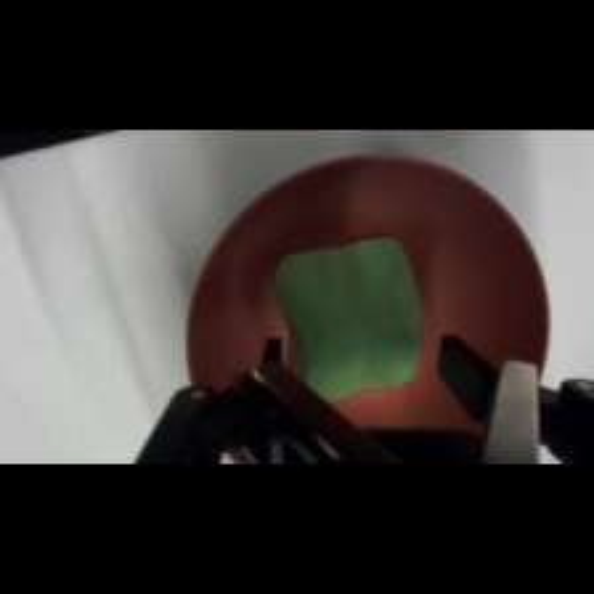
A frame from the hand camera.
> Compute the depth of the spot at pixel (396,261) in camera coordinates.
18.6 cm
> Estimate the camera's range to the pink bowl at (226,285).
16.3 cm
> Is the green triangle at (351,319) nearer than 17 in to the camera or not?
yes
